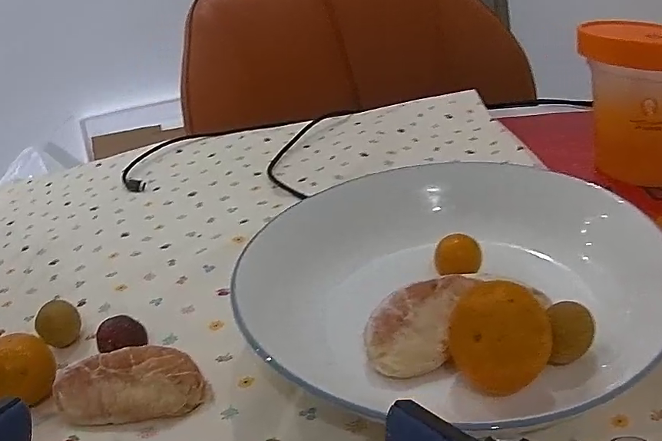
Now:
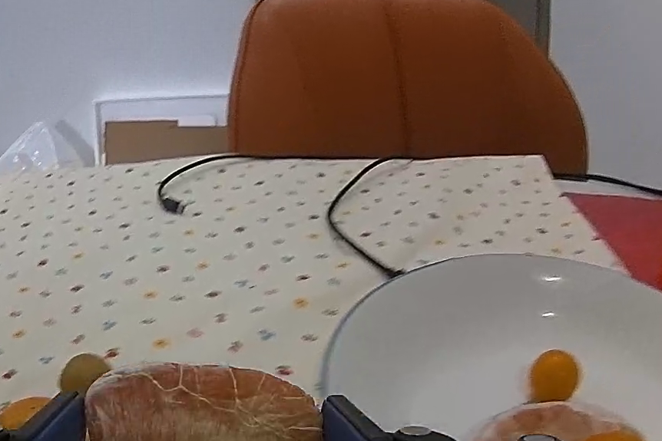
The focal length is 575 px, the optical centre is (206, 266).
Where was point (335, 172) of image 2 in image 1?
[280, 135]
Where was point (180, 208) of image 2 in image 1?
[141, 187]
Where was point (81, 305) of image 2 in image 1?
[57, 274]
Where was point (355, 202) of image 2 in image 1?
[296, 156]
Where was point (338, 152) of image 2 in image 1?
[285, 118]
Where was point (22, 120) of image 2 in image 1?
[12, 148]
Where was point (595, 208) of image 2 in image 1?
[525, 126]
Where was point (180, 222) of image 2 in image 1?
[141, 197]
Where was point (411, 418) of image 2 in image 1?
[326, 308]
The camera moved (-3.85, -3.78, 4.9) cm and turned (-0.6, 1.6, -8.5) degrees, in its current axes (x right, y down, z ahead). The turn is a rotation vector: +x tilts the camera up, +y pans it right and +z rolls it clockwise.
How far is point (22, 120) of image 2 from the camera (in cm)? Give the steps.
In image 1: (12, 148)
Lens distortion: too large to triangulate
Depth ≈ 179.0 cm
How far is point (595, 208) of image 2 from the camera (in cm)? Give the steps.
In image 1: (525, 126)
Lens distortion: too large to triangulate
Depth ≈ 40.0 cm
